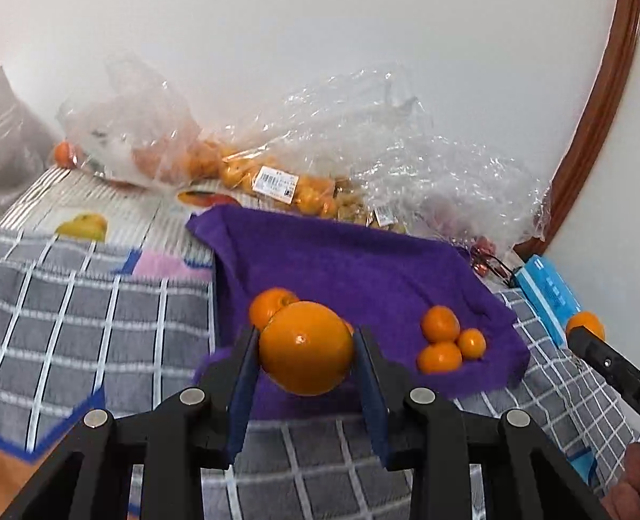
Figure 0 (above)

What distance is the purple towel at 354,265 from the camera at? Approx. 380 mm
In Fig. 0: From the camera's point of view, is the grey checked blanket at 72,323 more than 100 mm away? Yes
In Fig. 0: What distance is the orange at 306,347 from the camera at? Approx. 104 mm
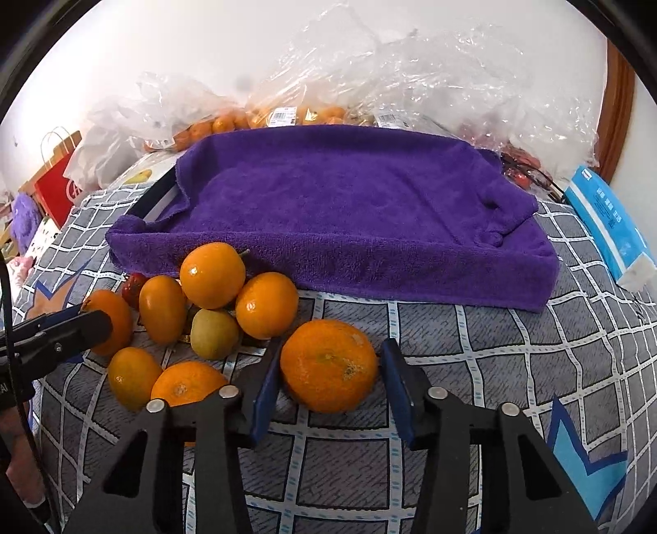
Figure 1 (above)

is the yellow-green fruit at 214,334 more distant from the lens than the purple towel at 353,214 No
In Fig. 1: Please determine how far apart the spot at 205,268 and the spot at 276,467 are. Approx. 94 mm
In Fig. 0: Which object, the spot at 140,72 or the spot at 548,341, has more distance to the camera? The spot at 548,341
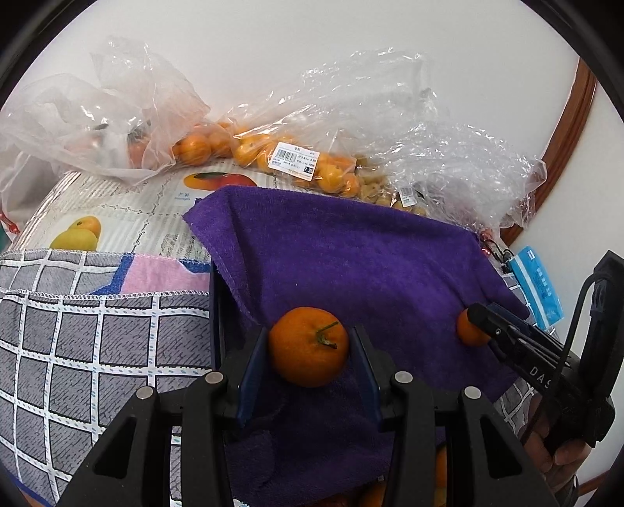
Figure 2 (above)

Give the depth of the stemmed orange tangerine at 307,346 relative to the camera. Approx. 110 mm
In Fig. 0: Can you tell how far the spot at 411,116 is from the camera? Approx. 485 mm
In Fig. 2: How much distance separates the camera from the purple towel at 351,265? Approx. 210 mm
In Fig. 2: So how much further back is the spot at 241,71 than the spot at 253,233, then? Approx. 49 mm
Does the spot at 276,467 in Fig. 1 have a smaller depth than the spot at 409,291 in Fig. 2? Yes
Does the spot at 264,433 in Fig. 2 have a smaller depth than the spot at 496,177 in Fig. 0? Yes
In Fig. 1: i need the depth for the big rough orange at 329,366 Approx. 92 mm
